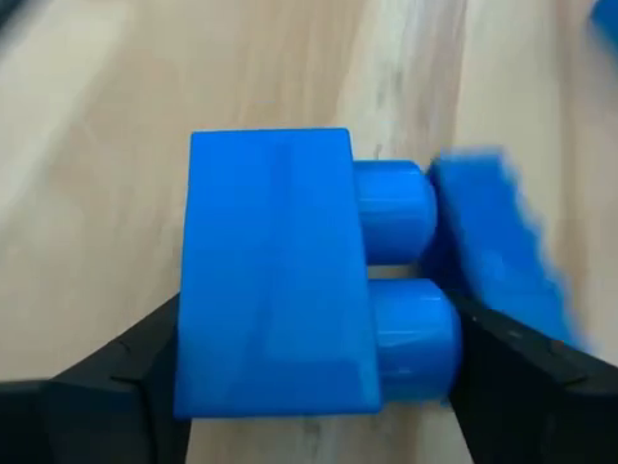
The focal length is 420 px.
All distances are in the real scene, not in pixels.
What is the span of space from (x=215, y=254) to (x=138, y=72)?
0.107 metres

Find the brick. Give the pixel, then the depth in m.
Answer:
[276, 270], 0.084 m

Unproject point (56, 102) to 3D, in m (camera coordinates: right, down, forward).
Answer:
(-0.092, -0.047, 0.145)

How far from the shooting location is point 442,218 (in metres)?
0.112

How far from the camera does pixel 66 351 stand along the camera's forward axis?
110 millimetres

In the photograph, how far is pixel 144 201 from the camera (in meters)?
0.132

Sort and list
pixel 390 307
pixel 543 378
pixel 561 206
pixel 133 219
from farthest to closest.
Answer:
pixel 561 206
pixel 133 219
pixel 390 307
pixel 543 378

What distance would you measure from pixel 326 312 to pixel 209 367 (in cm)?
2.4

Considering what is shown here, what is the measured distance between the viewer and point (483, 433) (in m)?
0.083

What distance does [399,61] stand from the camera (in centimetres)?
17.5

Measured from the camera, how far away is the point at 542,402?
6.8 cm

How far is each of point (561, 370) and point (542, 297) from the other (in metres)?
0.035

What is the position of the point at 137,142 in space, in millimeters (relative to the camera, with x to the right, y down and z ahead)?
(-60, -31, 142)

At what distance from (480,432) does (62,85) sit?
170 millimetres

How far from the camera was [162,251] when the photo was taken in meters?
0.126

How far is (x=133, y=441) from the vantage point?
0.199ft

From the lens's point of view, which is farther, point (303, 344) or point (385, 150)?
point (385, 150)

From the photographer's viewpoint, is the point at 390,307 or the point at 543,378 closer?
the point at 543,378
